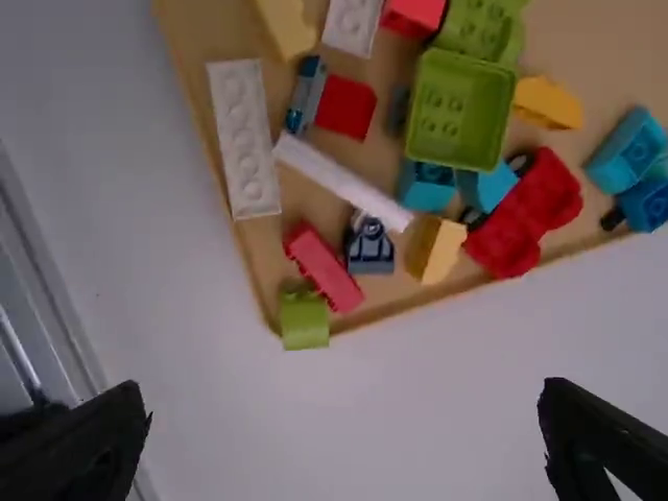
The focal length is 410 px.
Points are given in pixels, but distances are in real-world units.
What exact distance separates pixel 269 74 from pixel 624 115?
281 millimetres

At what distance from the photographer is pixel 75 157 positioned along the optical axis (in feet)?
0.832

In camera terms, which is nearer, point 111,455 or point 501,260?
point 111,455

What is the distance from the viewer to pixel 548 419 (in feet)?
0.301

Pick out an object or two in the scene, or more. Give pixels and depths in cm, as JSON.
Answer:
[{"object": "green box", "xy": [458, 129], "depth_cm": 26.1}, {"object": "small green block", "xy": [304, 320], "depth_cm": 28.0}, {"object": "green car", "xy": [482, 25], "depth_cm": 25.4}]

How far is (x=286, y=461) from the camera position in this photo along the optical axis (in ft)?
1.116

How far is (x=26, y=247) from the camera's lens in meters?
0.250

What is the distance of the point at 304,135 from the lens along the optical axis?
0.268 m

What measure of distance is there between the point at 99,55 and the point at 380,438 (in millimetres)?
352

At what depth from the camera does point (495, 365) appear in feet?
1.188

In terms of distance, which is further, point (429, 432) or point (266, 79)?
point (429, 432)

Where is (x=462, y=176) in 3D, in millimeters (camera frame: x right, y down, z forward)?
(84, -55, 287)

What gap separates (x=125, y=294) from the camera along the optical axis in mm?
280

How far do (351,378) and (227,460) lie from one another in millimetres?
121

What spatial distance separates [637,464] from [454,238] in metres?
0.227

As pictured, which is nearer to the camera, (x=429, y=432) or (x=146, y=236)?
(x=146, y=236)

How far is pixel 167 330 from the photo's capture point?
29.2 centimetres

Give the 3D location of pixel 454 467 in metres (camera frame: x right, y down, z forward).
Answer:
(0.105, 0.200, 0.381)
